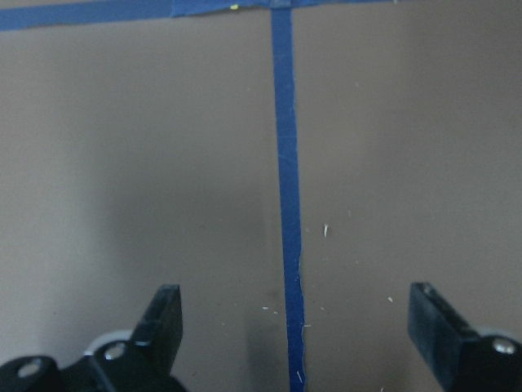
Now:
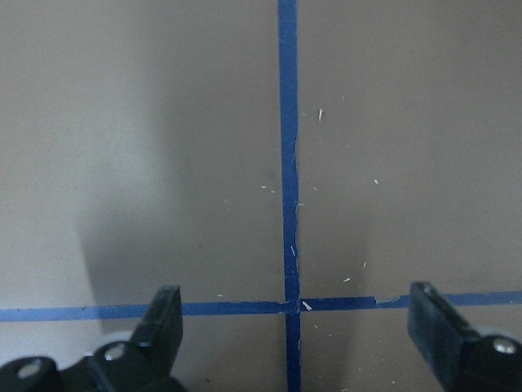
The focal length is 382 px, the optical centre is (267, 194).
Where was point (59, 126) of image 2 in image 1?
[38, 248]
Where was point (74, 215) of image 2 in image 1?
[52, 343]
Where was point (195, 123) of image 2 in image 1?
[188, 242]
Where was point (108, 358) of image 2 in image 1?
on the gripper
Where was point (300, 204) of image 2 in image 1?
[306, 325]
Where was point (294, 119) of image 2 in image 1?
[297, 235]
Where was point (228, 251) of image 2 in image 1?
[226, 380]
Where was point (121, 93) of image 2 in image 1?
[106, 212]
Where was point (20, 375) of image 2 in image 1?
on the gripper
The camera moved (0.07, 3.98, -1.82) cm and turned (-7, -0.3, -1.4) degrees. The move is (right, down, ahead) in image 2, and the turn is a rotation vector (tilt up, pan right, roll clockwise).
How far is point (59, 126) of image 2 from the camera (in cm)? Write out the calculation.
Same point in image 1: (38, 248)
Lens distortion: small
With the camera's turn undone = (38, 248) rotated by (7, 0.3, 1.4) degrees = (42, 195)
Shift in y = 195 - 126 = 69 px
Pixels from centre = 195 - 194 = 1 px
Depth = (focal length · move down - pixels from centre · move ahead) / shift = (382 · 3.98 - 1 · (-1.82)) / 69 = (1520.36 - (-1.82)) / 69 = 1522.18 / 69 = 22.1 cm
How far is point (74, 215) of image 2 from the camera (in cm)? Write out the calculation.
Same point in image 1: (52, 343)
Lens distortion: small
With the camera's turn undone = (52, 343) rotated by (7, 0.3, 1.4) degrees = (60, 286)
Shift in y = 286 - 215 = 71 px
Pixels from centre = 286 - 194 = 92 px
Depth = (focal length · move down - pixels from centre · move ahead) / shift = (382 · 3.98 - 92 · (-1.82)) / 71 = (1520.36 - (-167.44)) / 71 = 1687.8 / 71 = 23.8 cm
